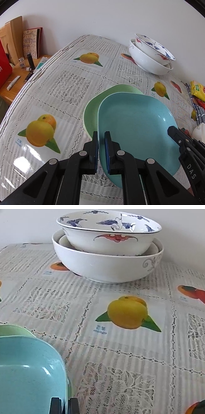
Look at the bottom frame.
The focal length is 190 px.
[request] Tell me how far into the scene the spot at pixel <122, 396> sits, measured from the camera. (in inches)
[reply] 7.0in.
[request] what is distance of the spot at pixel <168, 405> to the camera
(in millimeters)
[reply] 174mm.
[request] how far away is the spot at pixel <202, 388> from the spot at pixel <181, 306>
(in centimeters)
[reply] 14.3cm.
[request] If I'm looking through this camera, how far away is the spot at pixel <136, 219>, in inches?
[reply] 14.4in.
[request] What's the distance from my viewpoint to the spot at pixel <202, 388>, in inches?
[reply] 7.6in.
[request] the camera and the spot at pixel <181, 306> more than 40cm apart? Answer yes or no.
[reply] No.
